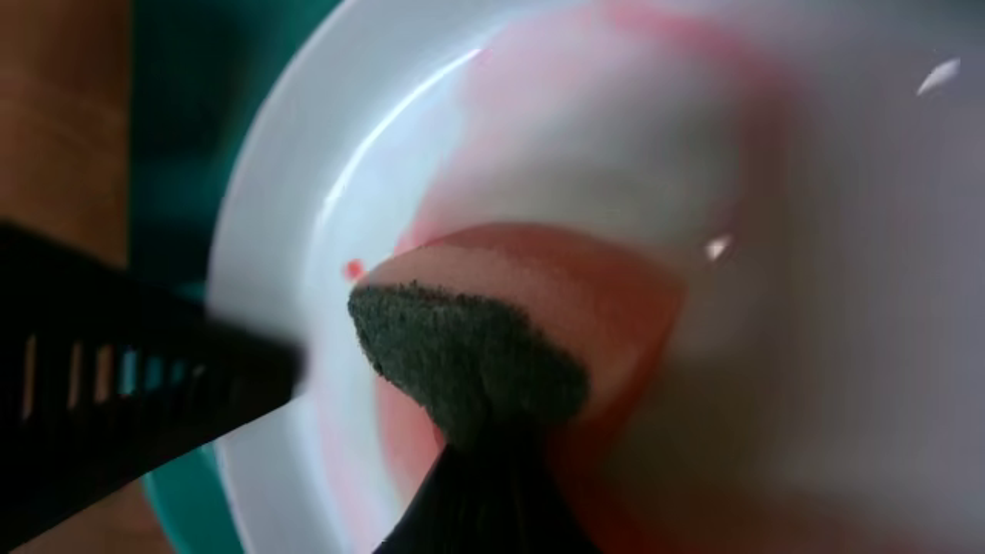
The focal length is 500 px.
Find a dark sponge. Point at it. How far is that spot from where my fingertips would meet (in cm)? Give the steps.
Where the fingertips would meet: at (486, 458), depth ≈ 9.5 cm
Dark sponge: at (456, 347), depth ≈ 9.2 cm
Ahead = object depth - fingertip depth = 9.2 - 9.5 = -0.3 cm
Right of the fingertips ≈ -0.6 cm
Down from the fingertips ≈ -2.2 cm
Total distance = √(ahead² + right² + down²) = √((-0.3)² + (-0.6)² + (-2.2)²) = 2.3 cm
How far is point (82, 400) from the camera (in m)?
0.101
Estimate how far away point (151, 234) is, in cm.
15.6
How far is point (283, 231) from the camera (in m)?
0.121
